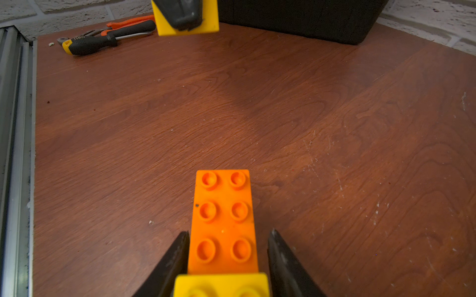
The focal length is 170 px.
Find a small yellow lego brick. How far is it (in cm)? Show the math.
Pixel: (207, 283)
Edges: (174, 284), (268, 284)
Span in pixels = 268 - 174 = 94 px
True span ≈ 3.3 cm
Depth = focal length × true span / span in pixels = 170 × 3.3 / 94 = 6.0 cm
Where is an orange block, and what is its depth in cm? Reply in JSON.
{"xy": [222, 252], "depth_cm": 7.2}
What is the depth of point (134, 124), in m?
0.199
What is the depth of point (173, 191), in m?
0.153
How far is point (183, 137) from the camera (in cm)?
18.8
